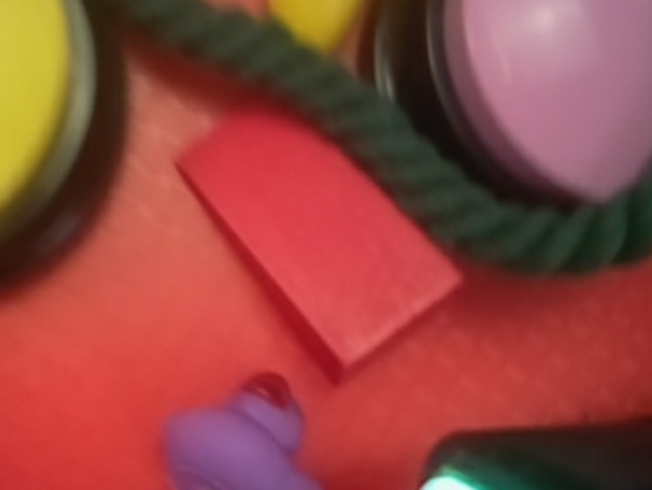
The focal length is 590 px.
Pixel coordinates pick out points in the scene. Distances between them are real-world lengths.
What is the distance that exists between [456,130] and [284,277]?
0.04 m

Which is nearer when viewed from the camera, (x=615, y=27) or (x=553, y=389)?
(x=615, y=27)

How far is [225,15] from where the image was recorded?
0.392 feet

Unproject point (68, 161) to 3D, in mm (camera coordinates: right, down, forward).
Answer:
(-46, -16, 103)

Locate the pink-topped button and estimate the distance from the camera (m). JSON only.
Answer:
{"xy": [572, 34], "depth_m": 0.117}

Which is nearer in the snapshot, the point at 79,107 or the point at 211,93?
the point at 79,107

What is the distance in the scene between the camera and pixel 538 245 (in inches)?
4.57

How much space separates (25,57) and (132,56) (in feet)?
0.14

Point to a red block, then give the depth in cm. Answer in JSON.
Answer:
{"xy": [317, 257], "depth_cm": 12.1}

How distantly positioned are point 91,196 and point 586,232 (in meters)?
0.09

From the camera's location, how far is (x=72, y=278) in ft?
0.40

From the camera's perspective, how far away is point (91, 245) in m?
0.12

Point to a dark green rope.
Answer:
(374, 147)

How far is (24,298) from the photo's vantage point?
0.393 feet

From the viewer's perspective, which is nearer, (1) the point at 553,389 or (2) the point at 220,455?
(2) the point at 220,455

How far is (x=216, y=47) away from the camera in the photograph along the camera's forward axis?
120mm

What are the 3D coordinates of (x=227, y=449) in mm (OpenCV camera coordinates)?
(-17, 38, 105)

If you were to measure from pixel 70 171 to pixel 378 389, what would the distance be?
82mm

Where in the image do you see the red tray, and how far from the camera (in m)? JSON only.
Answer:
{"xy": [72, 396], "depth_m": 0.120}

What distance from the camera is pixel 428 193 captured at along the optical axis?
122 millimetres

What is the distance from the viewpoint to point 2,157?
9.2cm
